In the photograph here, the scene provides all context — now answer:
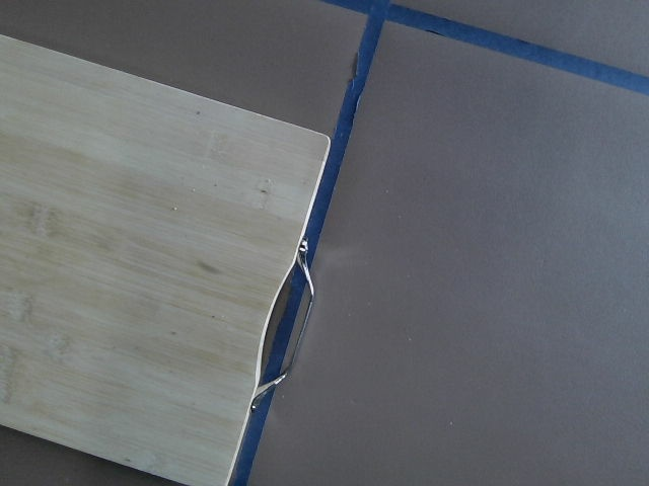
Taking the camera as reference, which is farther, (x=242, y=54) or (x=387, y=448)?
(x=387, y=448)

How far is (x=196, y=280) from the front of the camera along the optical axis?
11.70 inches

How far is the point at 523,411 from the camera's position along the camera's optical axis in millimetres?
310

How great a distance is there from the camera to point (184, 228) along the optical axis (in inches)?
11.60

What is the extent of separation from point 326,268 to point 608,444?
0.728ft

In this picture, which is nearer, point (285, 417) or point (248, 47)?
point (248, 47)

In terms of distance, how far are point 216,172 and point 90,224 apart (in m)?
0.087

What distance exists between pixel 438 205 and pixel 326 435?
0.171 m

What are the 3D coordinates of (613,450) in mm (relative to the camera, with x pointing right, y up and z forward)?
(191, -139, 311)

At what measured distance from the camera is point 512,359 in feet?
1.007

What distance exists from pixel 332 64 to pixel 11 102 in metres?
0.202

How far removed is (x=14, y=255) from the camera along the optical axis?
0.300 m

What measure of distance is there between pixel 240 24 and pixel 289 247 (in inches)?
5.62

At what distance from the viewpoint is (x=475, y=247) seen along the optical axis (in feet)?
0.988

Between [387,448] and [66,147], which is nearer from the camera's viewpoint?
[66,147]

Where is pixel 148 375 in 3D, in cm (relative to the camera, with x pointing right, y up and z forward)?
(-11.5, -8.7, 30.4)

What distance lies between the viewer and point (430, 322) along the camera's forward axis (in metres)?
0.306

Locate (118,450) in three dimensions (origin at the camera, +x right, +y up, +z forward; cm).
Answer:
(-13.8, -13.9, 31.1)

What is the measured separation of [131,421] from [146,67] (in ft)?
0.755

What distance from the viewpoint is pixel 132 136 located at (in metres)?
0.292

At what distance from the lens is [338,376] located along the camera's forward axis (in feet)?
1.020
